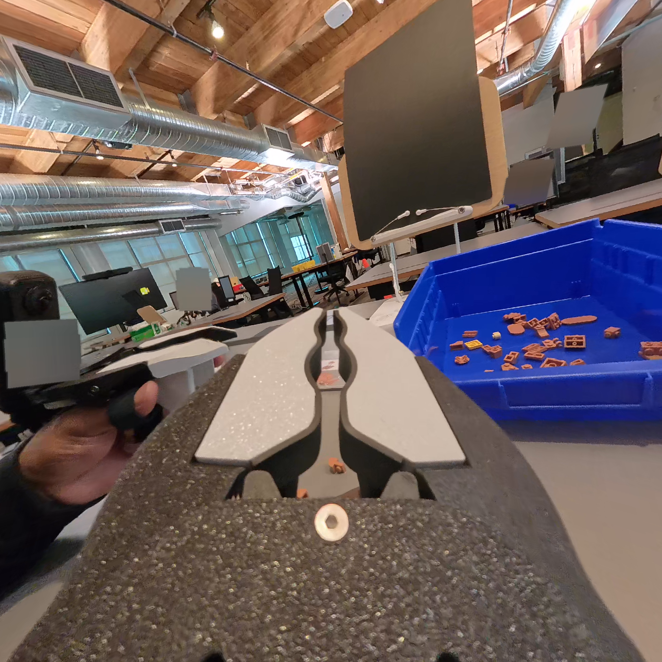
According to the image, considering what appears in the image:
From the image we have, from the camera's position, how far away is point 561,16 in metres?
3.446

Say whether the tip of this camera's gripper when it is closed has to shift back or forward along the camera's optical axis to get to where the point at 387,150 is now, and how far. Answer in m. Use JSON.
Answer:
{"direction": "forward", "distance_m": 0.461}

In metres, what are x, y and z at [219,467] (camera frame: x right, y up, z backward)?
(-0.025, -0.031, -0.062)

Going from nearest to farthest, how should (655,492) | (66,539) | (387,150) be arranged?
(655,492) → (66,539) → (387,150)

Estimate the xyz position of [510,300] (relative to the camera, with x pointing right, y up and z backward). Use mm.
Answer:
(274, 47, -424)

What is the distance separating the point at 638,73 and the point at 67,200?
975.1 centimetres

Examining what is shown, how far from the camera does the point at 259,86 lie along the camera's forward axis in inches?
158.63

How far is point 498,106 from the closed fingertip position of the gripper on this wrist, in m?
0.582

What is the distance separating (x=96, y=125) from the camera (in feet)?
7.941

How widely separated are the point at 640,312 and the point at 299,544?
0.385m

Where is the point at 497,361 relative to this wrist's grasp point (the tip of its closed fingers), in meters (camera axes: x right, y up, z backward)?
(0.184, -0.044, -0.162)

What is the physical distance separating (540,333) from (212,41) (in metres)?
4.466

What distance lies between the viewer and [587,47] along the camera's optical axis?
170.60 inches

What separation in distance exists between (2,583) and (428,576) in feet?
1.215

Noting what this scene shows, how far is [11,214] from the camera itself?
395.9 cm

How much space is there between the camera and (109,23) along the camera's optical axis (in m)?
2.388

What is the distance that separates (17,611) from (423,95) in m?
0.871

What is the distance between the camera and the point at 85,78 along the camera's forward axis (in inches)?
85.62

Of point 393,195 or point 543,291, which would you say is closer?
point 543,291

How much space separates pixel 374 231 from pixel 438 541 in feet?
2.168

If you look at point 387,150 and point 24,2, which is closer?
point 387,150

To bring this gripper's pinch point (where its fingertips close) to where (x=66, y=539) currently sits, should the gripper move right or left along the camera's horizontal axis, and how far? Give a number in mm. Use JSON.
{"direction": "left", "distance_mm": 253}

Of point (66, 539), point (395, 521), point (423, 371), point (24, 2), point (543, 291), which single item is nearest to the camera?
point (395, 521)

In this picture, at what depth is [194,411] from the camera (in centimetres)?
7.4

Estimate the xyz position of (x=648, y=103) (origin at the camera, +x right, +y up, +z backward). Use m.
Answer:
(5.579, 4.008, -4.888)

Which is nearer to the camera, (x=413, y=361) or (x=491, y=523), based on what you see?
(x=491, y=523)

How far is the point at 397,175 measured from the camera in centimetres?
59.6
